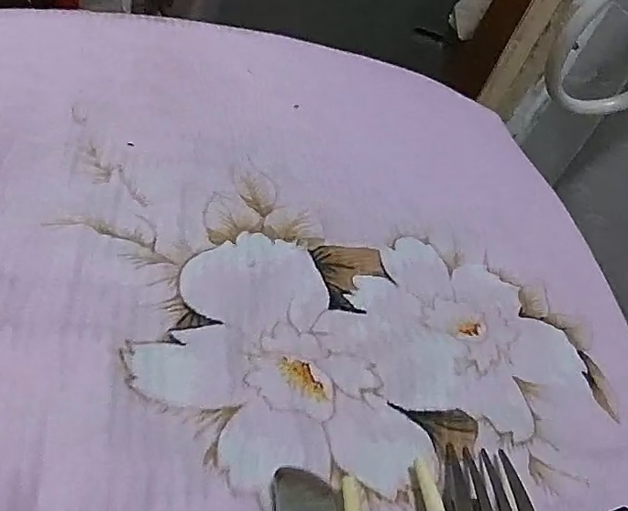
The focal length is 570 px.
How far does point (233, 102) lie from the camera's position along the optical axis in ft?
0.855

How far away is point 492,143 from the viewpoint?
32.7cm

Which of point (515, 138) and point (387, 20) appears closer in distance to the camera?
point (515, 138)

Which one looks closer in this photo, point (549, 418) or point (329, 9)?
point (549, 418)

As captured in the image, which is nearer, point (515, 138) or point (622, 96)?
point (622, 96)

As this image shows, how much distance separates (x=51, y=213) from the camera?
0.567 ft

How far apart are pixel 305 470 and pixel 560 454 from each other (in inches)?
3.76

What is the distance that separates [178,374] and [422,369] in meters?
0.079

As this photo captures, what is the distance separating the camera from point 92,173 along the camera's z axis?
19.4cm

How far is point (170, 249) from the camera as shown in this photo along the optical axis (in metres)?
0.178

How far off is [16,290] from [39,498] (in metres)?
0.065

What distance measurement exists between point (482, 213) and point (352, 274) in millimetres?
98

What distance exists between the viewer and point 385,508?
134 millimetres

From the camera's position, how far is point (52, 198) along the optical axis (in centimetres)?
17.8

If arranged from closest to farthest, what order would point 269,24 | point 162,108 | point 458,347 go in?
point 458,347
point 162,108
point 269,24

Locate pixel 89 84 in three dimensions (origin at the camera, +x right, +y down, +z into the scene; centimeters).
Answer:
(-9.7, -8.3, 23.5)

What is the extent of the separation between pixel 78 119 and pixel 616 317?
26.1 centimetres

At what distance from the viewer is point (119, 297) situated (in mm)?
157

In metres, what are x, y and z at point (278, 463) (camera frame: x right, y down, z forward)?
(-0.009, 0.052, 0.135)

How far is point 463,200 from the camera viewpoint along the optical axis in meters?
0.268

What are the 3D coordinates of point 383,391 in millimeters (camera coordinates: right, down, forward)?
(21, 40, 165)

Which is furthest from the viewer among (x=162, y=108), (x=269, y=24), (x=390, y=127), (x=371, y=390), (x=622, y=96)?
(x=269, y=24)

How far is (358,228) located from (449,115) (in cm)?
14.8
